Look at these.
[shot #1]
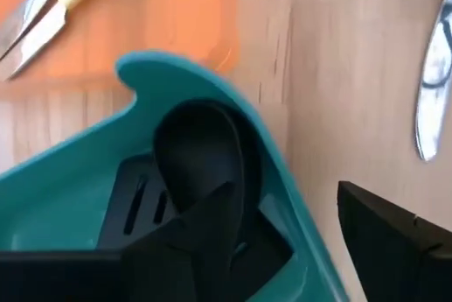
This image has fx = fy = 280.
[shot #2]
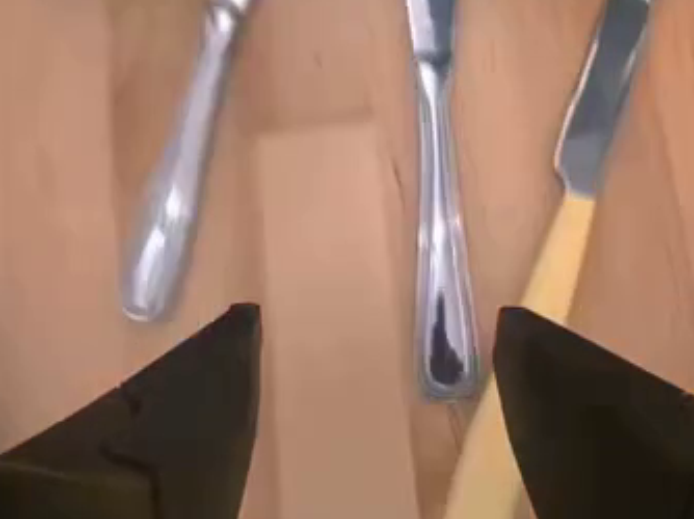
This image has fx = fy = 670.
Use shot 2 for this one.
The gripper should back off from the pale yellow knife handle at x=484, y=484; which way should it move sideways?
Left.
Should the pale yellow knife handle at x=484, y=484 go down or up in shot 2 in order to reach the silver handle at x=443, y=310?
Up.
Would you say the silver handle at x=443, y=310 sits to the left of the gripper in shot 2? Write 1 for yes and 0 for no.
0
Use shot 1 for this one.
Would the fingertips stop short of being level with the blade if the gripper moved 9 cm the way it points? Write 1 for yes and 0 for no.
1
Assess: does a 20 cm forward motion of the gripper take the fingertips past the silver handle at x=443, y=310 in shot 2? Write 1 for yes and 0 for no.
1
